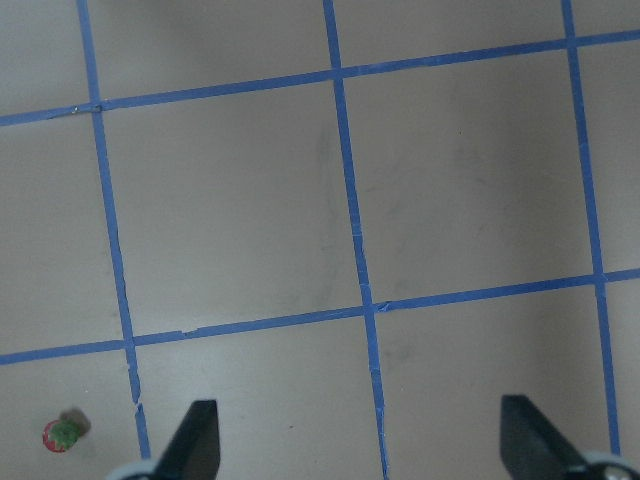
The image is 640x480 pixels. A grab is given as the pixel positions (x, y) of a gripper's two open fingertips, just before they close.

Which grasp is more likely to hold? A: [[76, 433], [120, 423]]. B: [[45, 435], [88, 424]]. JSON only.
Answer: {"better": "B", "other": "finger_hits_object"}

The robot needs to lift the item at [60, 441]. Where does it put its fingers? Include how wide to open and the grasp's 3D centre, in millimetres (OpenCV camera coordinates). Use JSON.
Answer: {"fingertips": [[60, 397], [74, 461]], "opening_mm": 67, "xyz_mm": [-256, 190, 465]}

